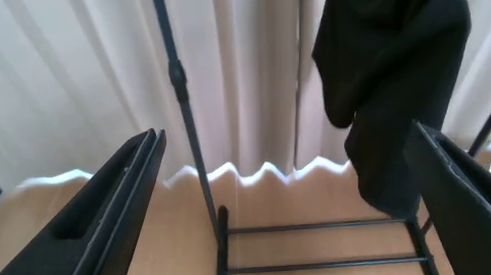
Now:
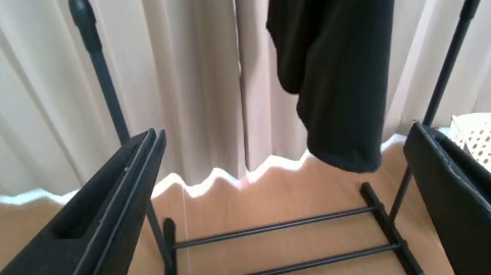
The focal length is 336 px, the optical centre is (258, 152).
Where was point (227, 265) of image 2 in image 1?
[269, 254]
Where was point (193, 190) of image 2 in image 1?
[245, 181]
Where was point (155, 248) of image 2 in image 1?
[212, 231]
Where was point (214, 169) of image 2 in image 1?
[265, 163]
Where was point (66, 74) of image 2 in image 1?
[148, 83]
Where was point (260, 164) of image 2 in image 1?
[307, 164]
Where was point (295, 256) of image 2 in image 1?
[329, 254]
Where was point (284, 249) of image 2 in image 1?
[320, 246]
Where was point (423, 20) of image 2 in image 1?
[485, 48]
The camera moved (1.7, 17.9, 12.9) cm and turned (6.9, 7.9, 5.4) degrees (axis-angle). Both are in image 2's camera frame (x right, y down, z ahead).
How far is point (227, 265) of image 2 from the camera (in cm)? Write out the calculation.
Match in image 1: (269, 254)
Lens distortion: small
Without the rotation = (269, 254) rotated by (-6.9, -7.9, -5.4) degrees = (234, 301)
Disparity in y = 301 − 265 = 36 px
Pixels from centre = 301 − 152 = 149 px
Depth = (focal length × move down − pixels from centre × move ahead) / disparity = (336 × 17.9 − 149 × 12.9) / 36 = (6014.4 − 1922.1) / 36 = 4092.3 / 36 = 113.7 cm
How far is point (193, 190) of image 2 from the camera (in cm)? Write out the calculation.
Match in image 1: (245, 181)
Lens distortion: small
Without the rotation = (245, 181) rotated by (-6.9, -7.9, -5.4) degrees = (202, 227)
Disparity in y = 227 − 190 = 37 px
Pixels from centre = 227 − 152 = 75 px
Depth = (focal length × move down − pixels from centre × move ahead) / disparity = (336 × 17.9 − 75 × 12.9) / 37 = (6014.4 − 967.5) / 37 = 5046.9 / 37 = 136.4 cm
